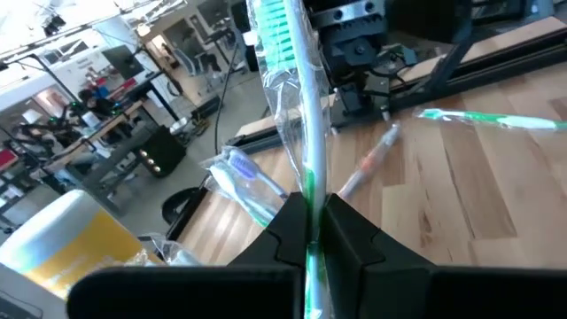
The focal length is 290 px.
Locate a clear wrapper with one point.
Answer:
(297,105)

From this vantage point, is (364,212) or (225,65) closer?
(364,212)

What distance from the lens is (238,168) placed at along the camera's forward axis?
0.875 feet

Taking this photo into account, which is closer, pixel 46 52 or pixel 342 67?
pixel 342 67

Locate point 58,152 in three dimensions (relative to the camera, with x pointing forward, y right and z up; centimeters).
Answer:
(311.1, -248.4, 9.8)

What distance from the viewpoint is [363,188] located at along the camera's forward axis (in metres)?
0.43

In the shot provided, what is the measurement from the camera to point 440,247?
300mm

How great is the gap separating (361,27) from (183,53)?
17.068 feet

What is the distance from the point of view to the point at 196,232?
1.843 ft

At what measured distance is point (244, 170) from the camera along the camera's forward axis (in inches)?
10.54

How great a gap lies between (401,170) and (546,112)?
0.19 m

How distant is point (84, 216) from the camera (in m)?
0.34

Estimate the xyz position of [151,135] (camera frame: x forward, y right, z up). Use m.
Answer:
(3.490, -1.641, 0.325)

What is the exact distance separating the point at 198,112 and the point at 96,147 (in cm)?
156.4

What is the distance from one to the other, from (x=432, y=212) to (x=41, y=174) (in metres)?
3.88

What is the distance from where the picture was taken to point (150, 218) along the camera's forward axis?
9.201 feet

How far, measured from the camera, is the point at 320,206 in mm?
94

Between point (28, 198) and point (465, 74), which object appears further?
point (28, 198)
